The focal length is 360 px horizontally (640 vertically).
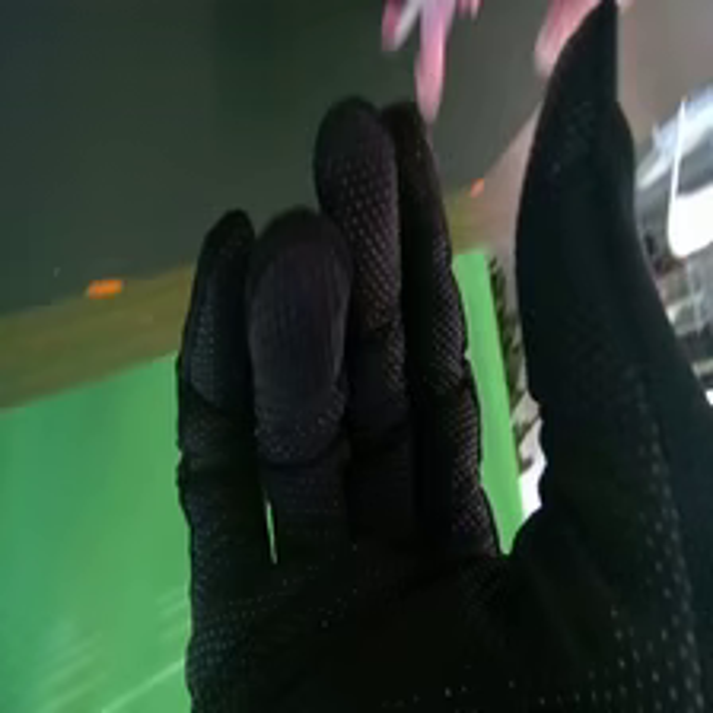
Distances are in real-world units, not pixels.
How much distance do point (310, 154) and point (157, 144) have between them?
0.082 meters

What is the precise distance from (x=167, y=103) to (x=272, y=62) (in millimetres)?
47

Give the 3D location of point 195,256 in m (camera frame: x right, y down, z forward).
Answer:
(-0.110, -0.037, 0.240)

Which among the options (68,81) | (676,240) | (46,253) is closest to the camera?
(68,81)

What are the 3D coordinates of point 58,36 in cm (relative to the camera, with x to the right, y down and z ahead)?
(-10.4, -6.2, 12.4)

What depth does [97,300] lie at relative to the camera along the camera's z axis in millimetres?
232

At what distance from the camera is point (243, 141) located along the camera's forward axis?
0.189 meters

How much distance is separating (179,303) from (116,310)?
4.2 centimetres

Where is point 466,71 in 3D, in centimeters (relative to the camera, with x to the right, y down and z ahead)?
(6.4, -9.6, 21.6)

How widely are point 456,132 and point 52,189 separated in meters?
0.235

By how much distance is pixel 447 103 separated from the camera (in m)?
0.232

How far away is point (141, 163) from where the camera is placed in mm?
174

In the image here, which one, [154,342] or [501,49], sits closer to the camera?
[501,49]

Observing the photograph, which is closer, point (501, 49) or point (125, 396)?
point (501, 49)

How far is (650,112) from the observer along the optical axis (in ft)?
1.149

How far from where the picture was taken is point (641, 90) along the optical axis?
311 millimetres

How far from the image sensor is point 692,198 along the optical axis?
72.86 inches

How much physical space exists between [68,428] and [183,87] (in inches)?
11.15

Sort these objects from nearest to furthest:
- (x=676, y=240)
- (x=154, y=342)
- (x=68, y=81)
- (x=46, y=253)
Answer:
(x=68, y=81) < (x=46, y=253) < (x=154, y=342) < (x=676, y=240)

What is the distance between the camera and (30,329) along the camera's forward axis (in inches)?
8.93

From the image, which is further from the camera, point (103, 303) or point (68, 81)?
point (103, 303)

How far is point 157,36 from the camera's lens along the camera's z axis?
0.136 m

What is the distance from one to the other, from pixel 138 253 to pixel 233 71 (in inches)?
4.03
